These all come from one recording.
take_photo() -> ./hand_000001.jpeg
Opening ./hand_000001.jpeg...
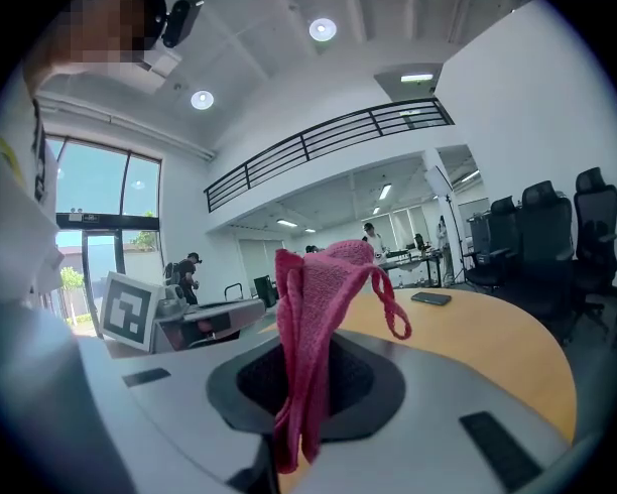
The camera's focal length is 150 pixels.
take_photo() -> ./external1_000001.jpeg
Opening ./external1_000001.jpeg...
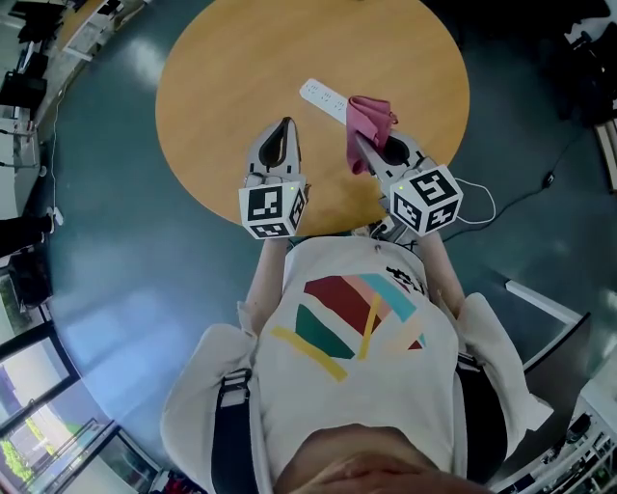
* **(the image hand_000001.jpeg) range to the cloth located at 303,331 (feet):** 0.3
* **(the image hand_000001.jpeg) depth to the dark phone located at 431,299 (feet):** 1.6
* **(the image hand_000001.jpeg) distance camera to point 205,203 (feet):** 11.0
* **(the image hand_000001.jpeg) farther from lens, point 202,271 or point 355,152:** point 202,271
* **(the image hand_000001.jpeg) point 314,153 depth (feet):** 9.3
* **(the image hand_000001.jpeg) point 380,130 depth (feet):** 7.9
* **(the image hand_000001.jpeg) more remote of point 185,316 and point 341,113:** point 341,113
